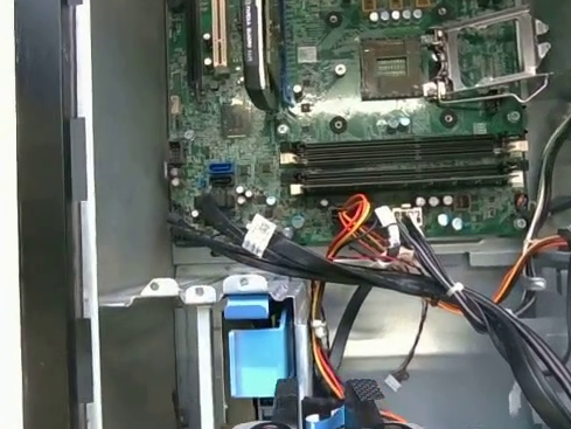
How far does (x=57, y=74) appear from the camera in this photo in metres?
0.17

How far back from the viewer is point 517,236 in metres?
0.31

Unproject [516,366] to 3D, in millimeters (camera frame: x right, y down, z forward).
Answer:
(111, 73, 217)

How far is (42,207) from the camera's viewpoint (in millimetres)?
172

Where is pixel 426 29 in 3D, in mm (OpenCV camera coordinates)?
(97, -127, 317)

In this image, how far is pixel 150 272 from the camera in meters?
0.28

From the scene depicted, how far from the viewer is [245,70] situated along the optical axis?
0.26 m

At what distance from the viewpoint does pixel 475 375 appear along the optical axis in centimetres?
32.2

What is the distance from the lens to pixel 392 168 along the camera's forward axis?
309 millimetres

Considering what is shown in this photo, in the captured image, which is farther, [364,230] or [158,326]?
[158,326]

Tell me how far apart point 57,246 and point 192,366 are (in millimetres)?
193

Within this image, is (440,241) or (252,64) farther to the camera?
(440,241)

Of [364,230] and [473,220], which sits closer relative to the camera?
[364,230]

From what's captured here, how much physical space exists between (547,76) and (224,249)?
226 millimetres

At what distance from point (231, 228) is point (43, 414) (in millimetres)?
127

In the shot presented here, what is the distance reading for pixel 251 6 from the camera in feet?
0.86

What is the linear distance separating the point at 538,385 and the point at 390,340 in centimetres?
13.0

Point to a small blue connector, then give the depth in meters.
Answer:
[322, 424], 0.155 meters
